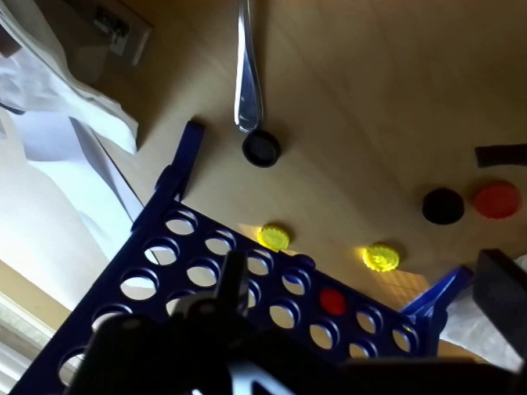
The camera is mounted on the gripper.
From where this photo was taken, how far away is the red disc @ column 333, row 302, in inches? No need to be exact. Estimated at 14 in.
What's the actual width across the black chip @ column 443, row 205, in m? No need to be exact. The black chip @ column 443, row 205: about 0.03 m.
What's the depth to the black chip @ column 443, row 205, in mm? 329 mm from the camera.
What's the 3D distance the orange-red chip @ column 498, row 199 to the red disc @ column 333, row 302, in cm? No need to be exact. It's about 15 cm.
